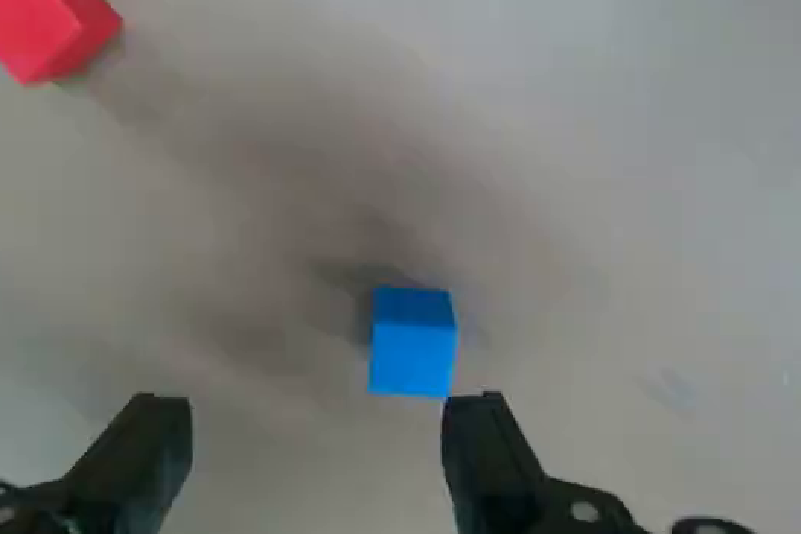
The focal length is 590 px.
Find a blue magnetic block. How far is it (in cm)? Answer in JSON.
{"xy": [411, 338], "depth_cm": 24.5}
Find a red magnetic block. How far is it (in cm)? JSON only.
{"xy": [35, 11], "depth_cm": 20.2}
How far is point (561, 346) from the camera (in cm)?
28.6
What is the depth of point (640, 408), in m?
0.296
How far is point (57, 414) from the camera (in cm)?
31.3
